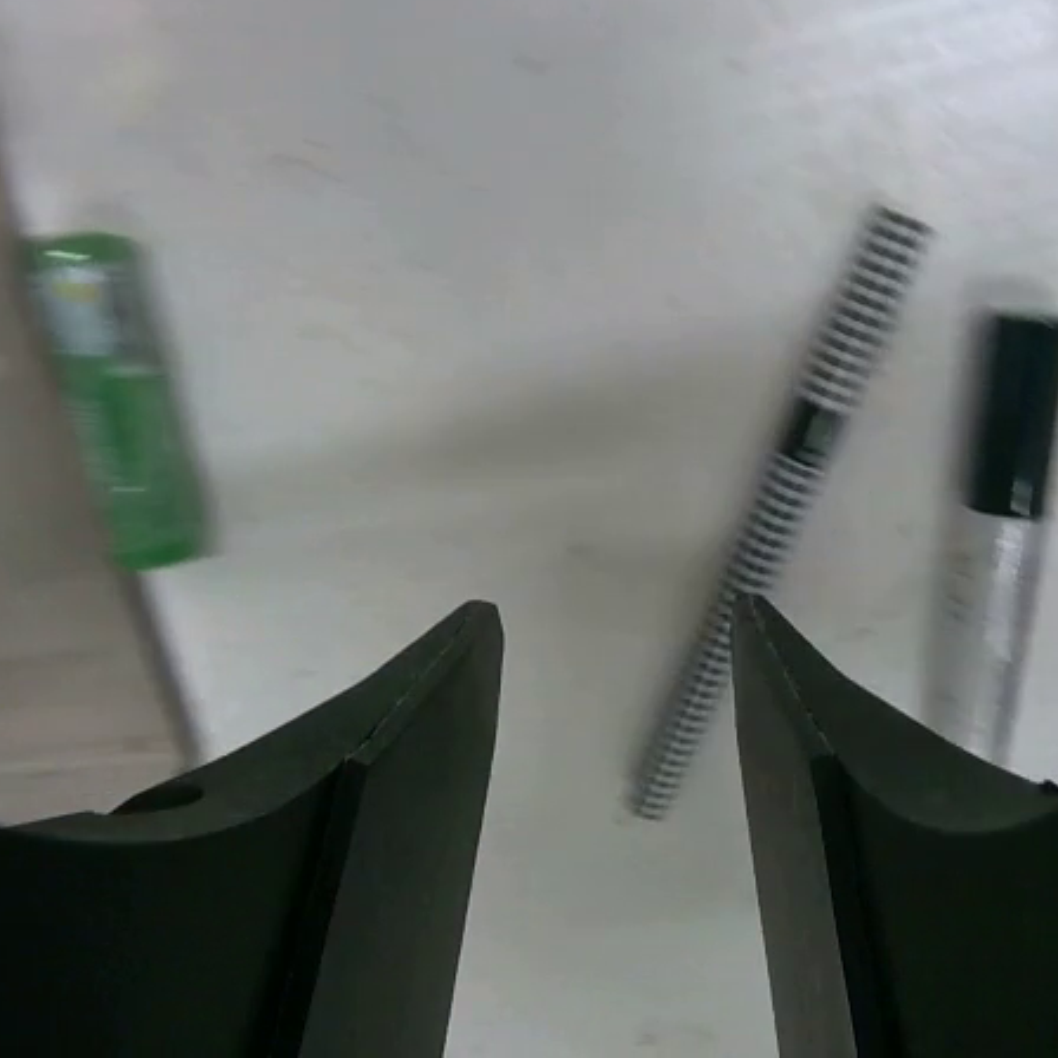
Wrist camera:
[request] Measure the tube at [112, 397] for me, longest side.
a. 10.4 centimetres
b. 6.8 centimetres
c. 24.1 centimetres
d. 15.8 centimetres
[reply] b
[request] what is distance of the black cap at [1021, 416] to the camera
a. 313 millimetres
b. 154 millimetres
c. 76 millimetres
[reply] b
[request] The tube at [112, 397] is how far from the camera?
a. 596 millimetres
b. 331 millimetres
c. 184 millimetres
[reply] c
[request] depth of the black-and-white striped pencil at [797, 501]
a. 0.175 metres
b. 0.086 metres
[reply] a
